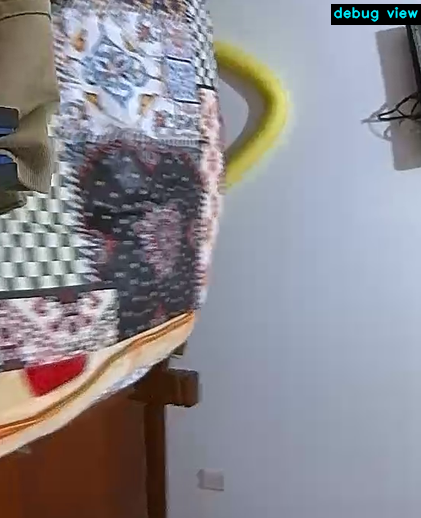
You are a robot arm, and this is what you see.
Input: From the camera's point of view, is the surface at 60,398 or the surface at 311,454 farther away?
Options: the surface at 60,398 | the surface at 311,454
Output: the surface at 311,454
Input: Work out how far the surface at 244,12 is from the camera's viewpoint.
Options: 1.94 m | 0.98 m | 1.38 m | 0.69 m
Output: 1.38 m
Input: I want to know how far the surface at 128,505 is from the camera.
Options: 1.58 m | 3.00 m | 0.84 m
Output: 1.58 m
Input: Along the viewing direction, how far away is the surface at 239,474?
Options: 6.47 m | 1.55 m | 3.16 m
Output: 1.55 m
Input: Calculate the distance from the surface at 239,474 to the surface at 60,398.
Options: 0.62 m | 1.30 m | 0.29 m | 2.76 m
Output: 1.30 m
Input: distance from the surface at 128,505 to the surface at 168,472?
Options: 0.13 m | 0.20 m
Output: 0.20 m
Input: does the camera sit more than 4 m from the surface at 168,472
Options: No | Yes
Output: No
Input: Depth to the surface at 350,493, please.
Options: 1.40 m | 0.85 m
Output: 1.40 m
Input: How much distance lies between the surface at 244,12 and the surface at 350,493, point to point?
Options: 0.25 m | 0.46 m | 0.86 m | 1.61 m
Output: 1.61 m
